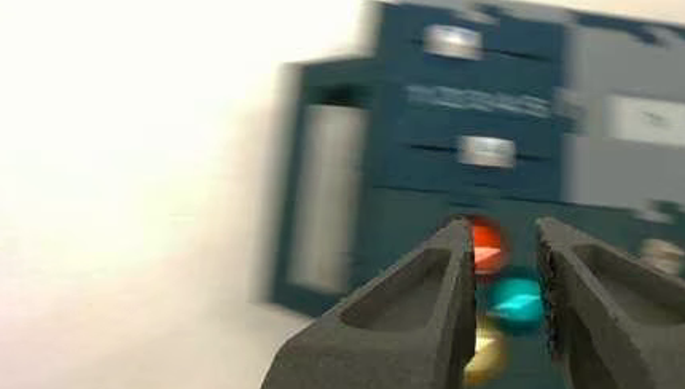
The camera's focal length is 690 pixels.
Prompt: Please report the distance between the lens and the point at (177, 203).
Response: Roughly 42.2cm

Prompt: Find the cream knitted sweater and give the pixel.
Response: Not in this picture

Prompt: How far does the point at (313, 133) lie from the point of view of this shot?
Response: Roughly 34.9cm

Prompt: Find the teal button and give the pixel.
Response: (518, 300)

